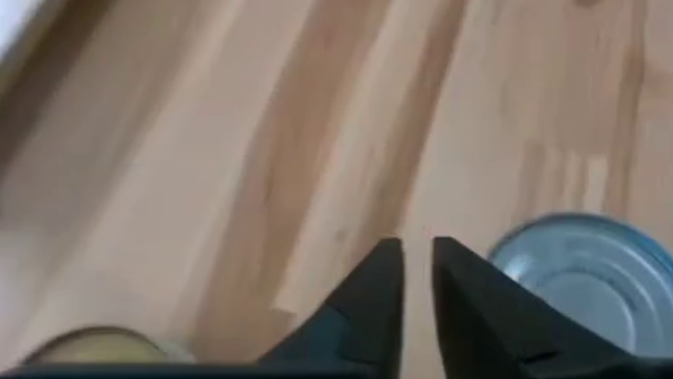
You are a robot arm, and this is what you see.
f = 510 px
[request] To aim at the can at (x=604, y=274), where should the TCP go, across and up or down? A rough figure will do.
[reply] 8 cm right / 4 cm down
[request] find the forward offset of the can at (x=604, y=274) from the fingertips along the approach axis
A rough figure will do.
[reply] ~7 cm
